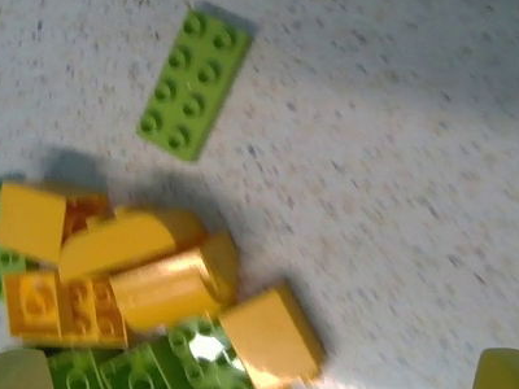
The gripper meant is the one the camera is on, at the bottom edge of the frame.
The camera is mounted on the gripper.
[request] Given the gripper's current pointing direction, how far ahead of the fingertips is the lone green brick in inches?
[reply] 6.2 inches.
[request] what in-plane offset gets the end effector aligned with the lone green brick in the wrist cam view
I need it in inches.
[reply] Left by 1.1 inches; up by 0.5 inches.
